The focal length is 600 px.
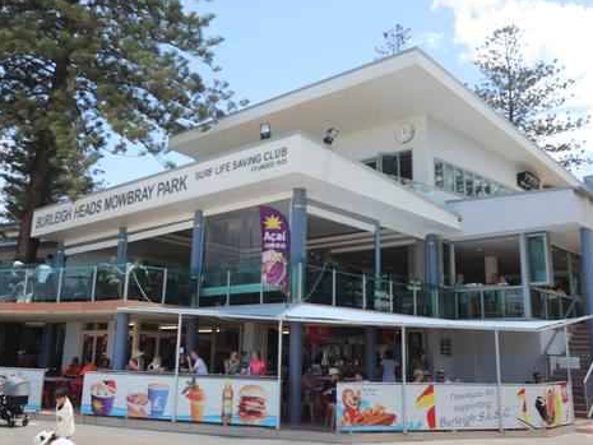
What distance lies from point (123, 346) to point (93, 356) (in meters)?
5.24

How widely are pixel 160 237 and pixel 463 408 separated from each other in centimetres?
1181

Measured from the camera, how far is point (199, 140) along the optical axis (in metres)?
23.0

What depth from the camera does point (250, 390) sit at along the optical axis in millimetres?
11623

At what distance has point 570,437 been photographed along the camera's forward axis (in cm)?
1266

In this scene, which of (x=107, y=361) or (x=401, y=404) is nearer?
(x=401, y=404)

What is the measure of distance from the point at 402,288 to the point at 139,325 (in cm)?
781

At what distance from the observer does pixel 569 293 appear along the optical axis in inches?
828

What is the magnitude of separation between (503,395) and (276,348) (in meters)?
7.51

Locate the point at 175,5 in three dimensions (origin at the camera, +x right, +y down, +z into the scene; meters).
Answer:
(-4.44, -7.95, 21.98)

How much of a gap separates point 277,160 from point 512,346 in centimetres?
957

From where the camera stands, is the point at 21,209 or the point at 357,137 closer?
the point at 357,137

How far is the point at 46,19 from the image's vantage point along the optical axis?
20314mm

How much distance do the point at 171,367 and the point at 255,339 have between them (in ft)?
10.8

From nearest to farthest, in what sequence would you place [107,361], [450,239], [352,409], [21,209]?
[352,409] → [107,361] → [450,239] → [21,209]

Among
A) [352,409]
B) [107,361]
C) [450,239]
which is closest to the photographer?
[352,409]

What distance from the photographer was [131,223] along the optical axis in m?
18.4

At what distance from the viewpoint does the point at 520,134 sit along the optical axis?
77.3 feet

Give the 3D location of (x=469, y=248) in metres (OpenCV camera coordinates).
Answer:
(5.89, 0.87, 20.55)

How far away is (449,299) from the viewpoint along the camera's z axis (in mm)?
18334

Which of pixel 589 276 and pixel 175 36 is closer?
pixel 589 276

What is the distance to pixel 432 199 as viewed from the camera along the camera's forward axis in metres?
18.5

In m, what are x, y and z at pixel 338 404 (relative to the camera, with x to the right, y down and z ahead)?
(0.77, 3.33, 11.03)
